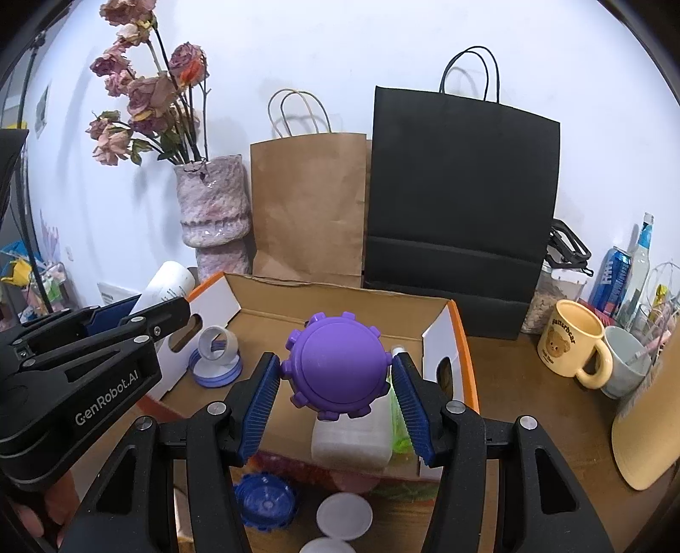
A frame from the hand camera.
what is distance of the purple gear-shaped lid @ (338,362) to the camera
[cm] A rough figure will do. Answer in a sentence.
The purple gear-shaped lid @ (338,362) lies at roughly 10 centimeters from the camera.
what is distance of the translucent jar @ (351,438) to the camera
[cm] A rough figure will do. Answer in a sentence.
The translucent jar @ (351,438) lies at roughly 17 centimeters from the camera.
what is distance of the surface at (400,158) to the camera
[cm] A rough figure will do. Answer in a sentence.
The surface at (400,158) lies at roughly 28 centimeters from the camera.
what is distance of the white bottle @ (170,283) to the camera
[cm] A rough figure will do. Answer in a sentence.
The white bottle @ (170,283) lies at roughly 14 centimeters from the camera.
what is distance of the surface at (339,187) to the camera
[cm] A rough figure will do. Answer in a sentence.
The surface at (339,187) lies at roughly 35 centimeters from the camera.
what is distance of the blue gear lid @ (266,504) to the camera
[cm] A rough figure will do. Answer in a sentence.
The blue gear lid @ (266,504) lies at roughly 14 centimeters from the camera.
